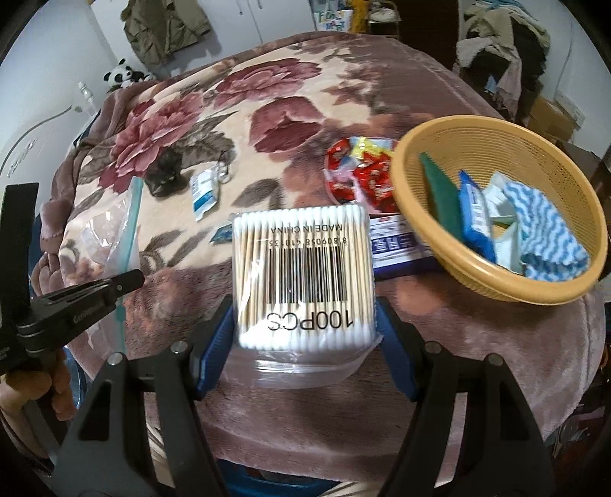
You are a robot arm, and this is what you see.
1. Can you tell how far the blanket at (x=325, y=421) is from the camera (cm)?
~17.8 cm
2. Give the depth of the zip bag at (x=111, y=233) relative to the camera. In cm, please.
~17.9 cm
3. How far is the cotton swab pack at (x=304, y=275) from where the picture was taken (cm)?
~10.3 cm
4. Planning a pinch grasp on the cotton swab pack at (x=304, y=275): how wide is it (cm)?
~6.4 cm
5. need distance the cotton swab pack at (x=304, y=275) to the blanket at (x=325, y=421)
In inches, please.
~6.8 in
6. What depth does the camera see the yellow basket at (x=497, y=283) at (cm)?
~11.6 cm
